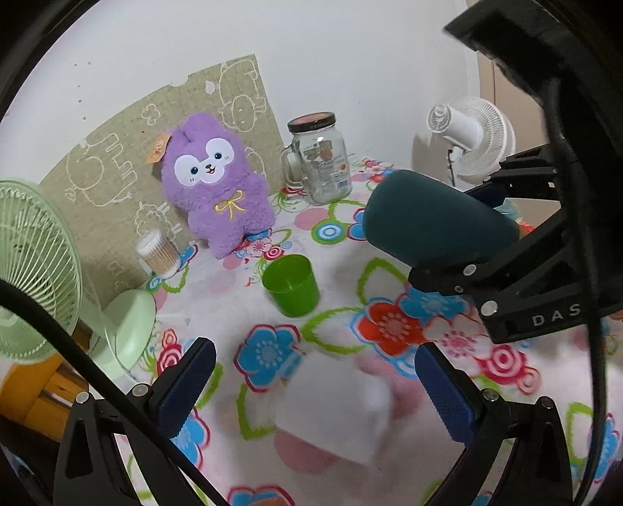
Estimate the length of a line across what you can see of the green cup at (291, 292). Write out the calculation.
Physical size ≈ 6.6 cm
Opposite edges: (281, 257), (299, 316)
Apparent size = √((299 - 281)² + (316 - 257)²) = 62 px
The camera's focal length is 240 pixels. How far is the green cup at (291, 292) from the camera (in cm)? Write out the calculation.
Depth = focal length × physical size / apparent size = 240 × 6.6 / 62 = 25.5 cm
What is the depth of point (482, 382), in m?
0.155
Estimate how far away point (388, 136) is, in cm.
57.4
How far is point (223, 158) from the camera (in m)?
0.296
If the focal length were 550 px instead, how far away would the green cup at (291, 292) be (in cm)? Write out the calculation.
Depth = focal length × physical size / apparent size = 550 × 6.6 / 62 = 58.5 cm
